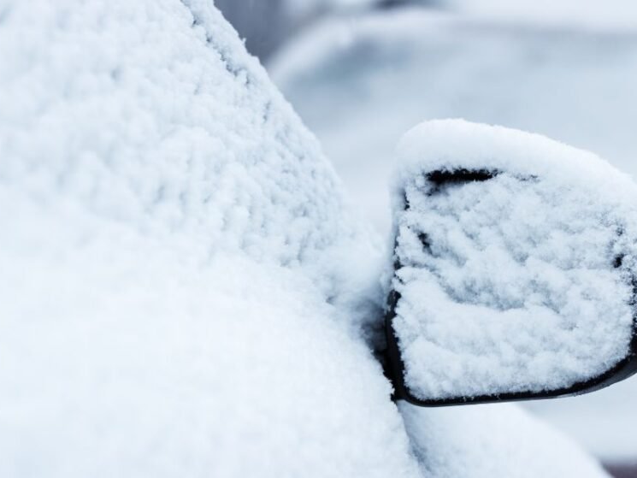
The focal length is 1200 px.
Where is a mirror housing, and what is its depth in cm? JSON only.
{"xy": [516, 269], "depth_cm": 97.9}
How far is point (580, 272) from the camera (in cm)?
96.1
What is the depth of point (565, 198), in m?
0.963
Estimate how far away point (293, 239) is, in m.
0.999
